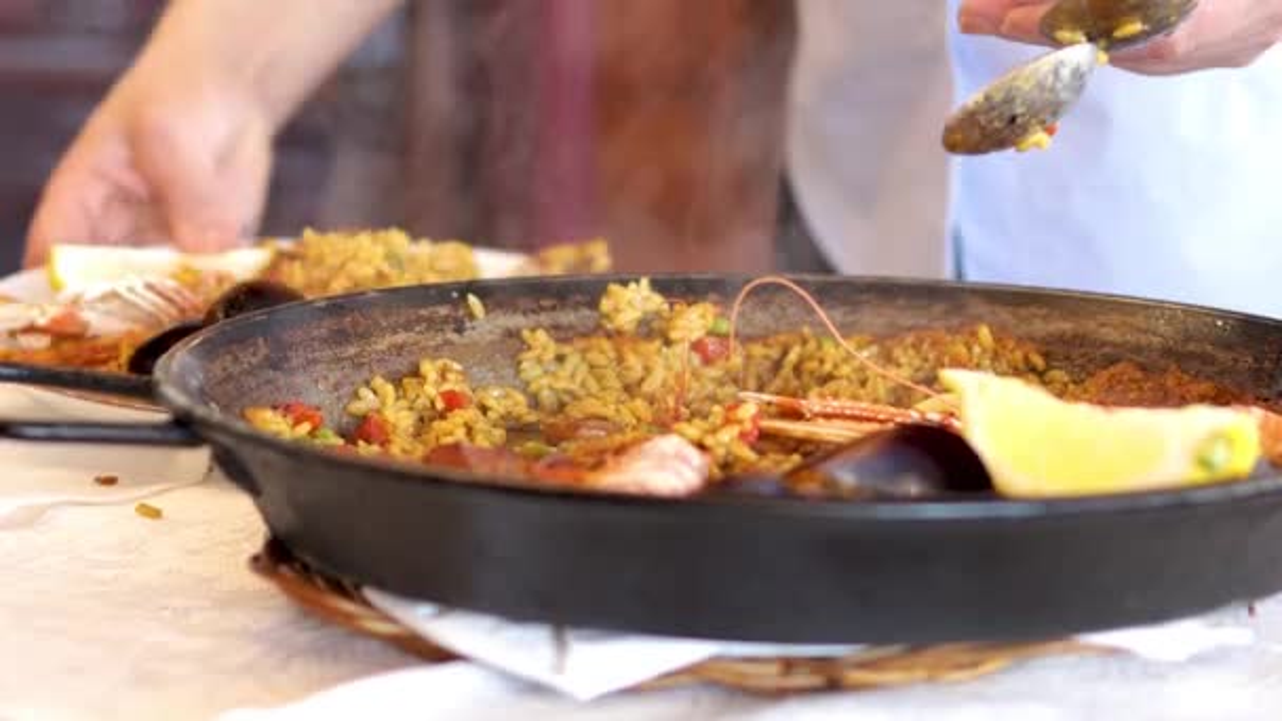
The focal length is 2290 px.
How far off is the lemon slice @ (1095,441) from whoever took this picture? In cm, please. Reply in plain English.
Seen from the camera, the lemon slice @ (1095,441) lies at a depth of 59.1 centimeters.
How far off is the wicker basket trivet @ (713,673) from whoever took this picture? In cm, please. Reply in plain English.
Seen from the camera, the wicker basket trivet @ (713,673) lies at a depth of 58.9 centimeters.
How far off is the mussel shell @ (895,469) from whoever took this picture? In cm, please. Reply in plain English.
Seen from the camera, the mussel shell @ (895,469) lies at a depth of 59.9 centimeters.
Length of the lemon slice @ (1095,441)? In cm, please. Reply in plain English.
The estimate for the length of the lemon slice @ (1095,441) is 7.6 centimeters.
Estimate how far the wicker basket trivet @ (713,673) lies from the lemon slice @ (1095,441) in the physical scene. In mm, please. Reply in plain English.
Measured in 3D, the distance from the lemon slice @ (1095,441) to the wicker basket trivet @ (713,673) is 115 millimeters.
